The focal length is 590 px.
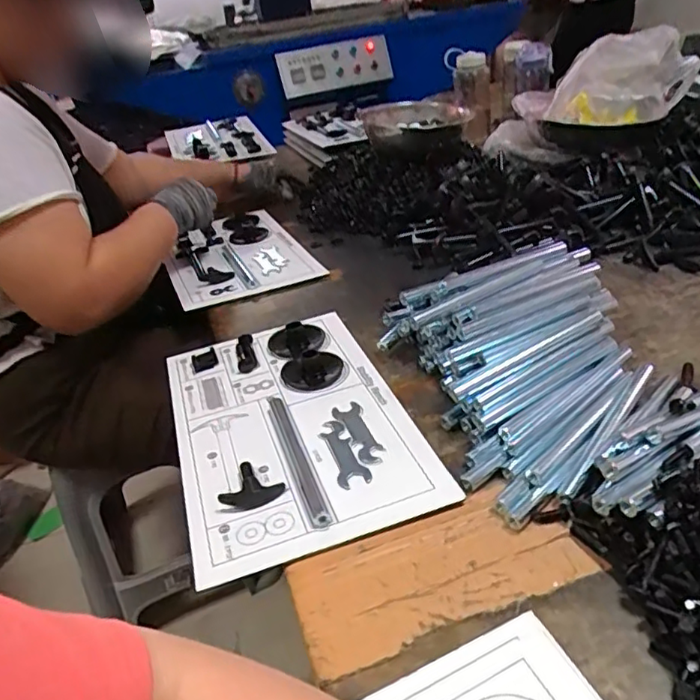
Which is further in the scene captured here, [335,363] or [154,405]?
[154,405]

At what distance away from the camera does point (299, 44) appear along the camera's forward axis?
2.281 m

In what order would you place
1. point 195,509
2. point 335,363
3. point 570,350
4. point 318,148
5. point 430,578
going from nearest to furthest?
point 430,578 < point 195,509 < point 570,350 < point 335,363 < point 318,148

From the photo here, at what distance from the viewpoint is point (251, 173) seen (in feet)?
4.205

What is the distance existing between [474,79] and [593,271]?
3.153 feet

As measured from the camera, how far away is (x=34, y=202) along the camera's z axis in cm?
73.4

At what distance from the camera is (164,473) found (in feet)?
5.229

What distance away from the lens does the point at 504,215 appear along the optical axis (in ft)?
3.114

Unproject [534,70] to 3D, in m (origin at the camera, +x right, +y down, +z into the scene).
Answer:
(0.427, -0.646, 1.360)

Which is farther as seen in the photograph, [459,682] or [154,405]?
[154,405]

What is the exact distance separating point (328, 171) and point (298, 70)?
48.82 inches

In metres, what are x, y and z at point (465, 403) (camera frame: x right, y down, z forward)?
(0.108, 0.050, 0.552)

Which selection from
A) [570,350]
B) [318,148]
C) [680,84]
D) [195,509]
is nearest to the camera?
[195,509]

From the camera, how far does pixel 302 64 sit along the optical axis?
2.276 m

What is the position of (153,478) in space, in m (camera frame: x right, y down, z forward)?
(-0.530, 0.347, 1.589)

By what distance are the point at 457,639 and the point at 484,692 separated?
0.038 metres

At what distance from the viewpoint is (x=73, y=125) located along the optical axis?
1.491 metres

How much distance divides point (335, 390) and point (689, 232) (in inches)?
23.42

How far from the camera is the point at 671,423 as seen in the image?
486 mm

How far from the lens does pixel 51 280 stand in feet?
2.523

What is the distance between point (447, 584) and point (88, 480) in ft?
2.700

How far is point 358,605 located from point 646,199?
81.4cm

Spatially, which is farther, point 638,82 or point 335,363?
point 638,82
